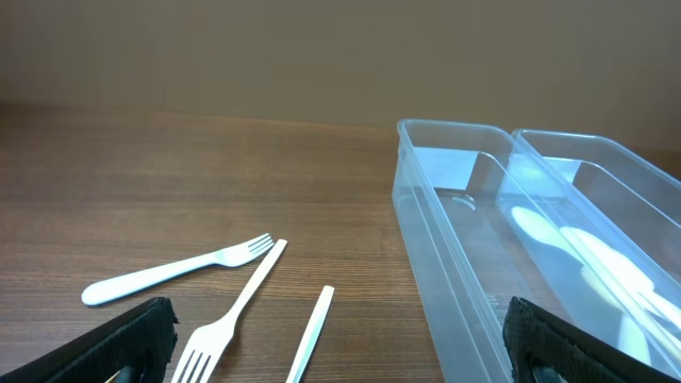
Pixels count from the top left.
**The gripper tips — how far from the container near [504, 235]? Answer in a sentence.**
Measured from the fingertips, the container near [504, 235] is 35.9 centimeters away.

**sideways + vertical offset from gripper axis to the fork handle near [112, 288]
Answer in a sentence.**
To line the gripper up with the fork handle near [112, 288] in its own frame, it should move 18.8 centimeters left and 12.3 centimeters down.

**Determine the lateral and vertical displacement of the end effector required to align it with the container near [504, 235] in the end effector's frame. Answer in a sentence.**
The in-plane displacement from the gripper axis to the container near [504, 235] amounts to 19.0 centimeters right and 14.8 centimeters down.

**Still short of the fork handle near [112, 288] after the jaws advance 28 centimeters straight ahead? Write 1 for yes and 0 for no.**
0

